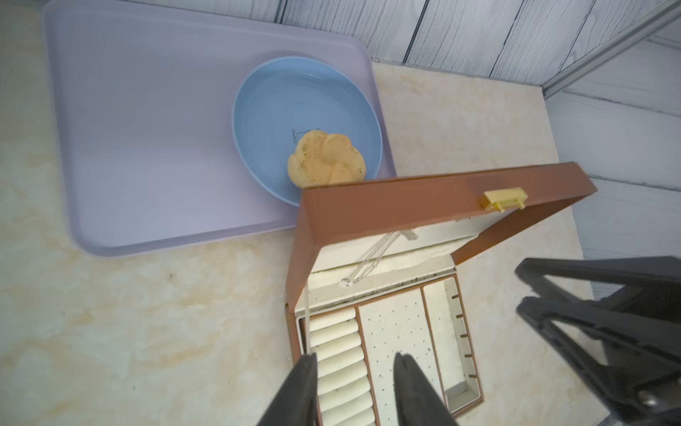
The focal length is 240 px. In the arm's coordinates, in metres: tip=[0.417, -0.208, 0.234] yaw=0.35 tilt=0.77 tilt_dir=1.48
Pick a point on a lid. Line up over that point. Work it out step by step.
Lid: pixel (436, 215)
Where the gripper would land: (281, 306)
Error right in the picture ~ 0.051 m
Error up in the picture ~ 0.061 m
Picture right, in the arm's axes = (cos(yaw), sin(yaw)) = (cos(0.35), sin(0.35)) = (0.939, 0.343)
Picture up, in the arm's axes = (-sin(yaw), cos(yaw)) = (-0.343, 0.939)
Move = error right * picture right + error up * picture up = 0.051 * (0.939, 0.343) + 0.061 * (-0.343, 0.939) = (0.027, 0.075) m
Goal = tip + move = (0.417, -0.208) + (0.027, 0.075) = (0.444, -0.133) m
Length of the move = sqrt(0.027**2 + 0.075**2) = 0.080 m
Lined up before the move (within 0.02 m)? 0.080 >= 0.02, so no
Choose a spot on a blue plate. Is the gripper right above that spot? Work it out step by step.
Blue plate: pixel (296, 95)
Where the gripper would land: (281, 306)
Error right in the picture ~ 0.004 m
Error up in the picture ~ 0.262 m
Picture right, in the arm's axes = (cos(yaw), sin(yaw)) = (cos(0.35), sin(0.35)) = (0.939, 0.343)
Picture up, in the arm's axes = (-sin(yaw), cos(yaw)) = (-0.343, 0.939)
Move = error right * picture right + error up * picture up = 0.004 * (0.939, 0.343) + 0.262 * (-0.343, 0.939) = (-0.086, 0.247) m
Goal = tip + move = (0.417, -0.208) + (-0.086, 0.247) = (0.331, 0.039) m
Length of the move = sqrt((-0.086)**2 + 0.247**2) = 0.262 m
Lined up (within 0.02 m)? 0.262 >= 0.02, so no
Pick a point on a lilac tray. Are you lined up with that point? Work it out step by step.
Lilac tray: pixel (150, 68)
Where the gripper would land: (281, 306)
Error right in the picture ~ -0.162 m
Error up in the picture ~ 0.251 m
Picture right, in the arm's axes = (cos(yaw), sin(yaw)) = (cos(0.35), sin(0.35)) = (0.939, 0.343)
Picture up, in the arm's axes = (-sin(yaw), cos(yaw)) = (-0.343, 0.939)
Move = error right * picture right + error up * picture up = -0.162 * (0.939, 0.343) + 0.251 * (-0.343, 0.939) = (-0.238, 0.180) m
Goal = tip + move = (0.417, -0.208) + (-0.238, 0.180) = (0.179, -0.028) m
Length of the move = sqrt((-0.238)**2 + 0.180**2) = 0.298 m
Lined up (within 0.02 m)? 0.298 >= 0.02, so no
